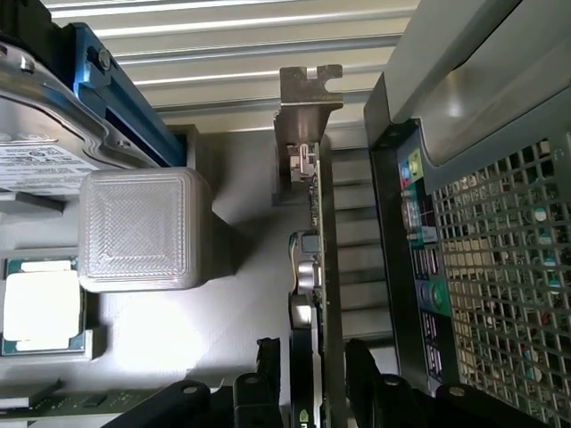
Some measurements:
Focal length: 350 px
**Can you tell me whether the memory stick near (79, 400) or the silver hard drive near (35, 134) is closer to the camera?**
silver hard drive

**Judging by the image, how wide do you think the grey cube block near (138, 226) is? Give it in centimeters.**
3.0

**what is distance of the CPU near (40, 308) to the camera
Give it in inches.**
7.8

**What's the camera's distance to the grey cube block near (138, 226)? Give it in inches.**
3.2

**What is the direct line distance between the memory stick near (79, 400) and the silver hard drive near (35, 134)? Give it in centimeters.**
16.1

